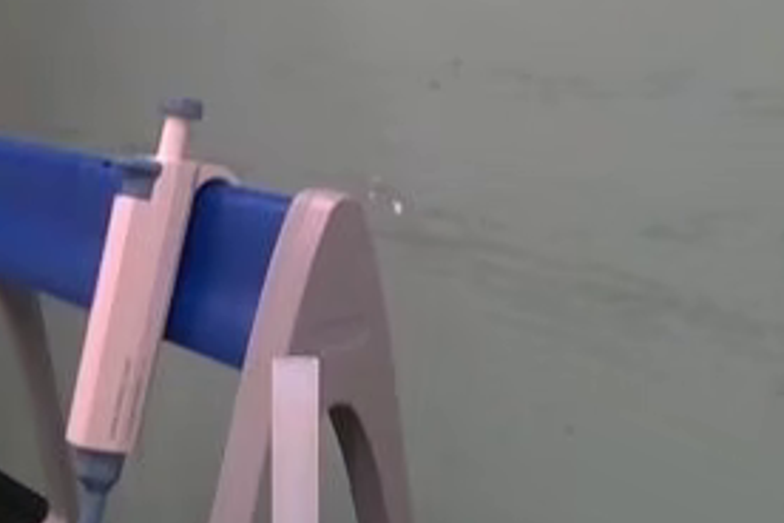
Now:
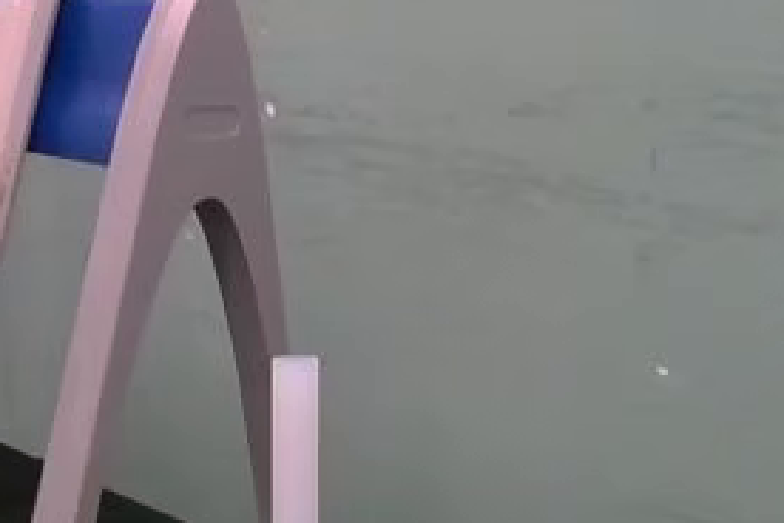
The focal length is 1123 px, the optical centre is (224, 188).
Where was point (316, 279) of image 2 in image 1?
[443, 379]
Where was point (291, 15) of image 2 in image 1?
[419, 117]
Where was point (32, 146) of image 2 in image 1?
[168, 335]
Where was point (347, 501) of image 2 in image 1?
out of view
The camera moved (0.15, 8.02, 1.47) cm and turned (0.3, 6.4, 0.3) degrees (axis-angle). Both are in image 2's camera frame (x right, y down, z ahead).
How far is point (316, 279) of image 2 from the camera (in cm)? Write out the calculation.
In image 1: (443, 379)
Lens distortion: small
Corrected for the turn = (443, 379) rotated by (-0.3, -6.4, -0.3) degrees = (316, 381)
Shift in y = 381 − 279 = 102 px
Pixels from centre = 381 − 188 = 193 px
Depth = (focal length × move down − pixels from centre × move ahead) ÷ shift = (1123 × 8.02 − 193 × 1.47) ÷ 102 = (9006.46 − 283.71) ÷ 102 = 8722.75 ÷ 102 = 85.5 cm
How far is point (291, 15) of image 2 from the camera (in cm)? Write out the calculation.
In image 1: (419, 117)
Lens distortion: small
Corrected for the turn = (419, 117) rotated by (-0.3, -6.4, -0.3) degrees = (291, 123)
Shift in y = 123 − 15 = 108 px
Pixels from centre = 123 − 188 = -65 px
Depth = (focal length × move down − pixels from centre × move ahead) ÷ shift = (1123 × 8.02 − (-65) × 1.47) ÷ 108 = (9006.46 − (-95.55)) ÷ 108 = 9102.01 ÷ 108 = 84.3 cm
